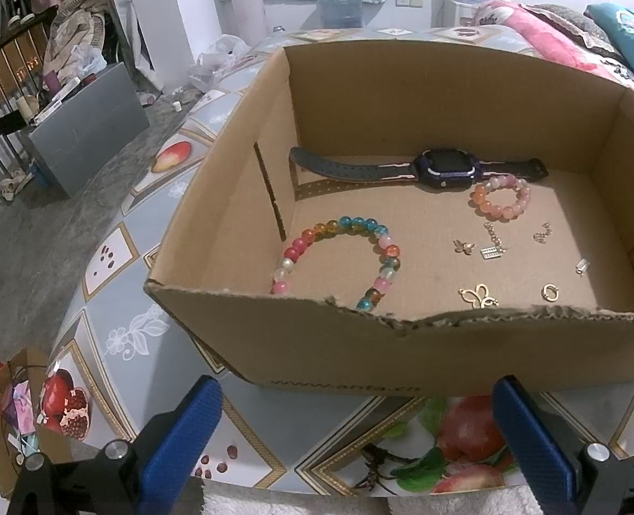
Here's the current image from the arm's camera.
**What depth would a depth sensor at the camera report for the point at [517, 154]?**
From the lens, the point at [517, 154] is about 275 millimeters away.

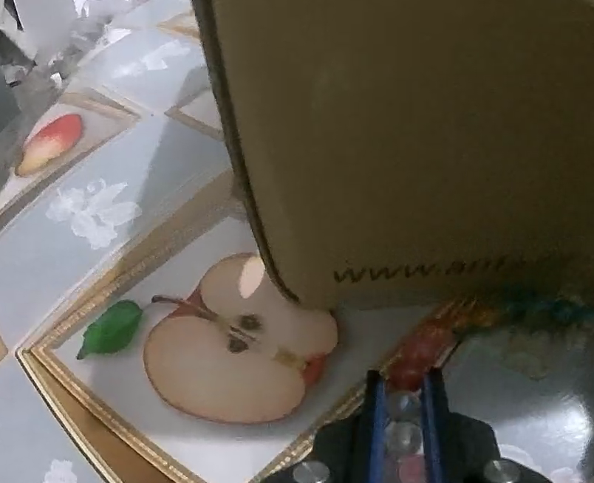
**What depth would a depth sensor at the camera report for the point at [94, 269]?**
From the lens, the point at [94, 269] is about 180 millimeters away.

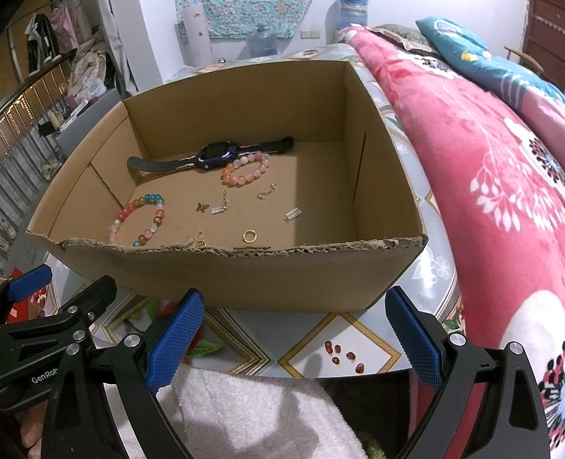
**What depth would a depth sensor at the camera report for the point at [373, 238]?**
From the lens, the point at [373, 238] is about 164 millimeters away.

